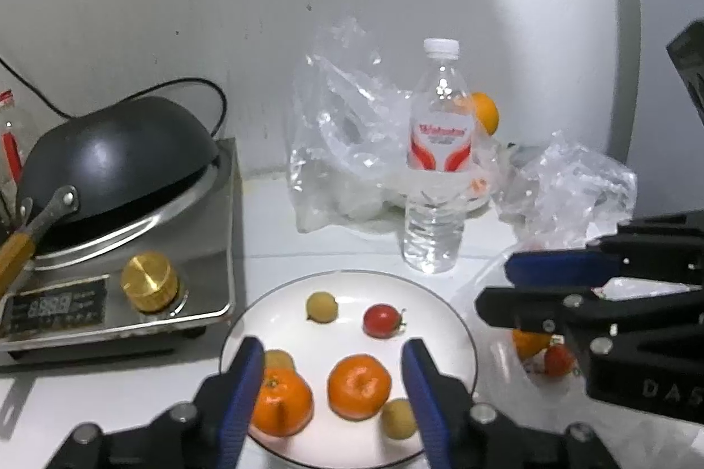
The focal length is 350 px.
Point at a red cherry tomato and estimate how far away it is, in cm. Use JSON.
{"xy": [382, 321], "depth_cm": 25.9}
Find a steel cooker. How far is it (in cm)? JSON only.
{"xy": [197, 257], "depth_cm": 25.4}
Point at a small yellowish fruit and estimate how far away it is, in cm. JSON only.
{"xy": [399, 418], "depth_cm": 18.6}
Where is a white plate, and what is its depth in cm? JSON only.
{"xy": [437, 305], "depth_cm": 26.3}
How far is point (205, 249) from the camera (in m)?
0.261
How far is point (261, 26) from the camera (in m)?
0.478
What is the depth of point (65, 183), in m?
0.273
